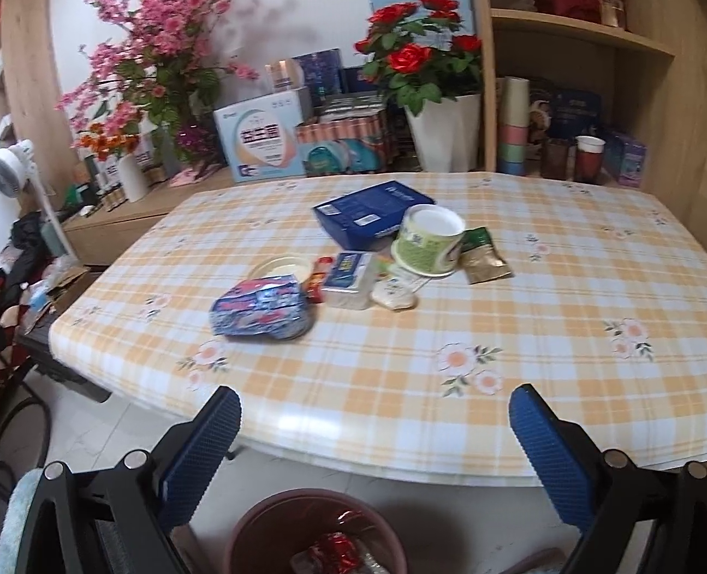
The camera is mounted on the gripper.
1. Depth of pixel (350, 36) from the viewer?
~32.5in.
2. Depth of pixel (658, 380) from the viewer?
~8.6in.
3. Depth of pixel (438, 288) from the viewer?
~15.1in.
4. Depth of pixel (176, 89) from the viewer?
~35.7in.
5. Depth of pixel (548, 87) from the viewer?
~25.1in.
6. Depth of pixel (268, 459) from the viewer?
~29.1in.
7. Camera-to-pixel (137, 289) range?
~19.9in.
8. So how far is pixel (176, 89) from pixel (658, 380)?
~54.8in.
